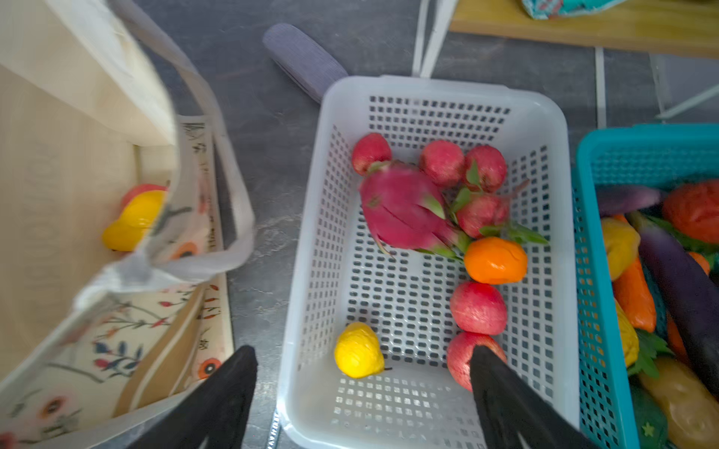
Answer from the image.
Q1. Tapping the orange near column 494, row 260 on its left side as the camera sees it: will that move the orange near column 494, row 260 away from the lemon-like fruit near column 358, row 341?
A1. yes

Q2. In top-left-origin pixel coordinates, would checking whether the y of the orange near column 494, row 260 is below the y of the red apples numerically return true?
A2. yes

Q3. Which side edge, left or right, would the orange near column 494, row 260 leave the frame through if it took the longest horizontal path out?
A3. left

